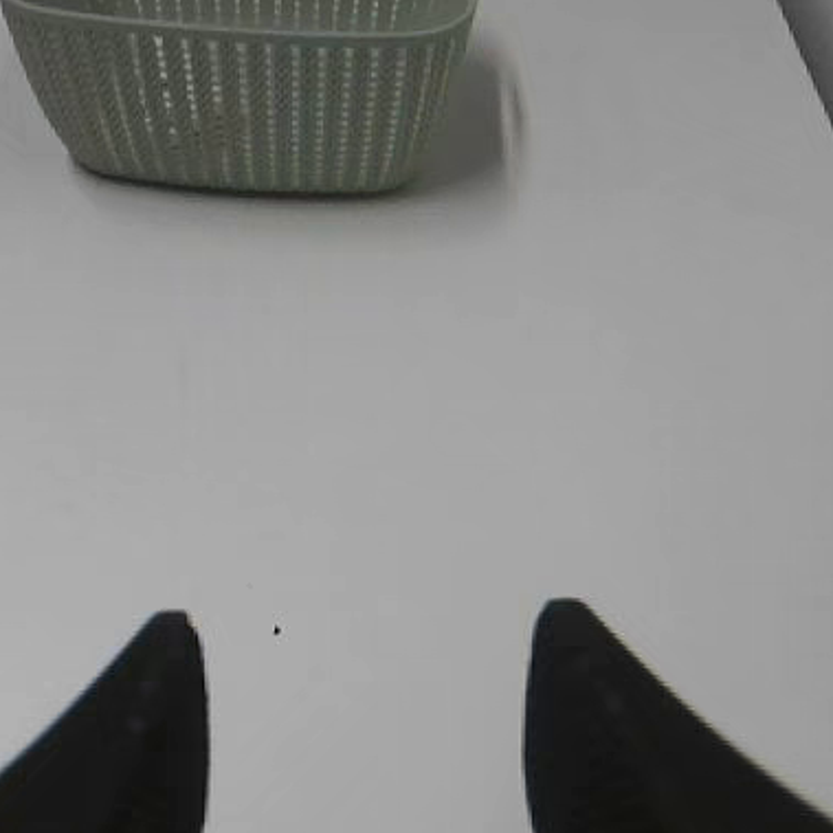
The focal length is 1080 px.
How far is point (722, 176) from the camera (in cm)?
52.7
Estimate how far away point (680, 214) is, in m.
0.510
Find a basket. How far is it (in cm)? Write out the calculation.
Pixel: (236, 78)
Endpoints: (31, 86), (449, 86)
Span in the image = 449 - 31 = 418 px
Physical span ≈ 18.1 cm
Distance from the camera = focal length × physical span / span in the image = 1080 × 18.1 / 418 = 46.8 cm
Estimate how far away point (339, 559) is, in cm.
39.2
